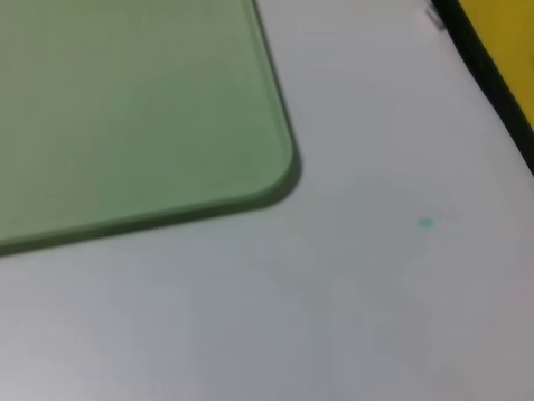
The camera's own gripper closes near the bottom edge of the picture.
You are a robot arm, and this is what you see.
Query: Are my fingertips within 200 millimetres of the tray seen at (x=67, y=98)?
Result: No.
